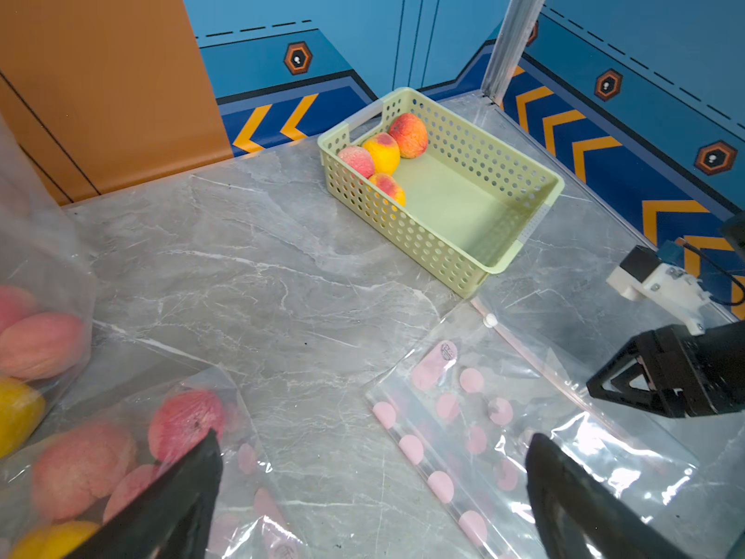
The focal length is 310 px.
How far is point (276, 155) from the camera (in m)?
0.531
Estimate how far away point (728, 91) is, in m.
0.432
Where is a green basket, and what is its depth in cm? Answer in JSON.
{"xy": [481, 194], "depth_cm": 52.3}
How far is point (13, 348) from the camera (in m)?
0.289
